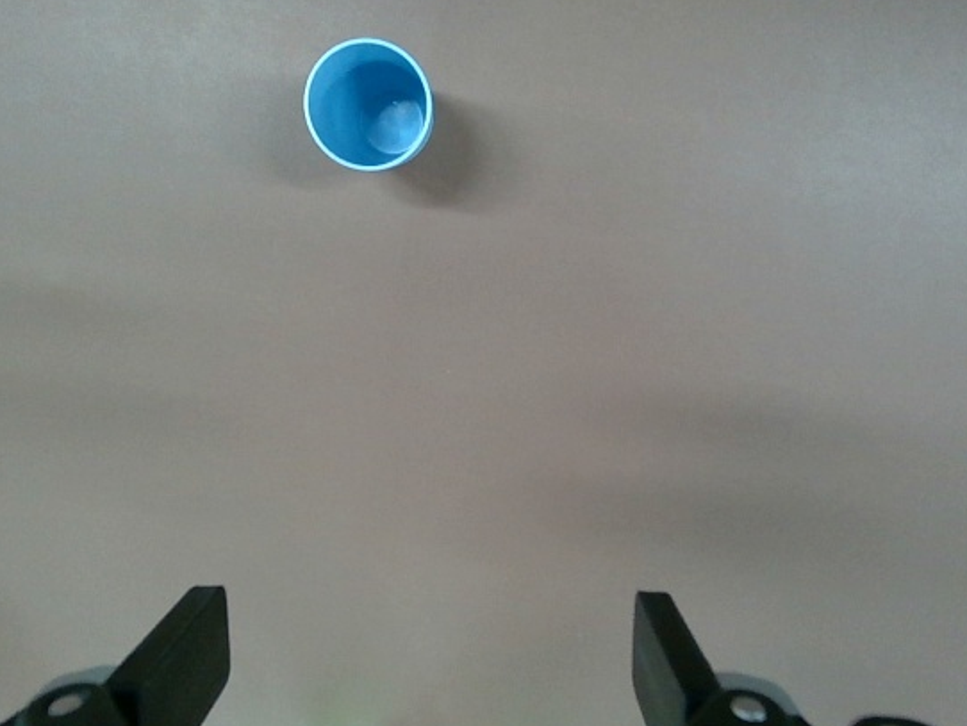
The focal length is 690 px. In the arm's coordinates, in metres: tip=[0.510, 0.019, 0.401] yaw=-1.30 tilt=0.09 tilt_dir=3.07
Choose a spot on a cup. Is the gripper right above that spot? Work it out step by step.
Cup: at (368, 102)
Where the gripper would land: (479, 328)
Offset right in the image ~ -0.081 m
Offset up in the image ~ 0.172 m
Image right, in the arm's axes = (cos(yaw), sin(yaw)) = (cos(-1.30), sin(-1.30)) = (0.267, -0.964)
Image up, in the arm's axes = (-sin(yaw), cos(yaw)) = (0.964, 0.267)
Move = offset right * image right + offset up * image up = -0.081 * (0.267, -0.964) + 0.172 * (0.964, 0.267) = (0.144, 0.124) m
Target = tip + move = (0.510, 0.019) + (0.144, 0.124) = (0.654, 0.143) m
Distance to move = sqrt(0.144**2 + 0.124**2) = 0.190 m
Lined up (within 0.02 m)? 0.190 >= 0.02, so no
